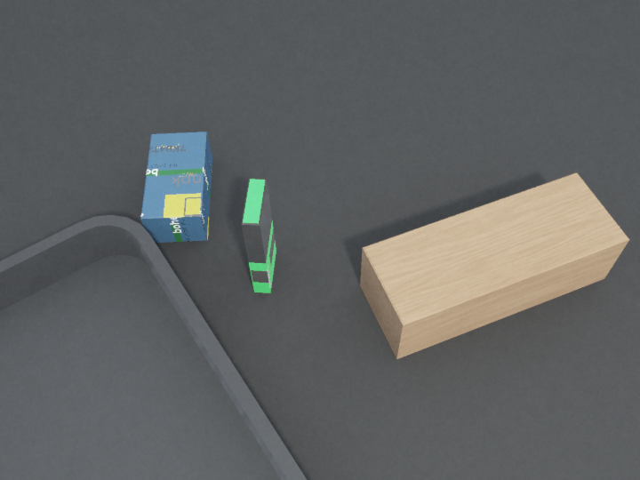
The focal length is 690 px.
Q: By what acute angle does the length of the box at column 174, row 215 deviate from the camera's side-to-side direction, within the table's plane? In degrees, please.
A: around 88°
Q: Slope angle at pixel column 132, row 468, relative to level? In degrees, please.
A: around 0°
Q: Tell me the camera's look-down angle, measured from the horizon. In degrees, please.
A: around 56°
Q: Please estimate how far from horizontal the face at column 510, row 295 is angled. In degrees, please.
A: around 90°
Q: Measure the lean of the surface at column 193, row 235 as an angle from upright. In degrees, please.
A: around 0°
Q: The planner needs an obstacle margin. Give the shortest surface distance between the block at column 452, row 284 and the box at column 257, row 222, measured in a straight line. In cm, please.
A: around 5.3 cm
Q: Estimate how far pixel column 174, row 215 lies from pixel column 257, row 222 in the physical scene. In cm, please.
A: around 8.0 cm
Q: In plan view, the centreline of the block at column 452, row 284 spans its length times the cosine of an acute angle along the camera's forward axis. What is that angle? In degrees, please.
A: around 70°
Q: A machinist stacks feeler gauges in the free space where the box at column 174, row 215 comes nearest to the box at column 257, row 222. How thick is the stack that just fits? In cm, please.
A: around 3.4 cm
